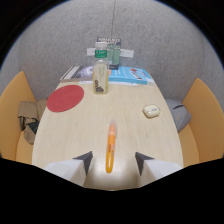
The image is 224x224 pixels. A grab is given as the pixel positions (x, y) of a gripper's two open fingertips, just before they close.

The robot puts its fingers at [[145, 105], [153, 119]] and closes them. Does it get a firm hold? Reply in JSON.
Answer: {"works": true}

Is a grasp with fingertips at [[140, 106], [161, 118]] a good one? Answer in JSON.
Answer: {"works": true}

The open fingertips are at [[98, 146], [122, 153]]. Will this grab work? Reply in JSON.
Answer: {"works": true}

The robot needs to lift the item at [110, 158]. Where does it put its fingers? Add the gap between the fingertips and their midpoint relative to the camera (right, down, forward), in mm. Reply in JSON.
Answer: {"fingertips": [[102, 143], [119, 145]], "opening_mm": 40, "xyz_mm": [-3, 78, 202]}

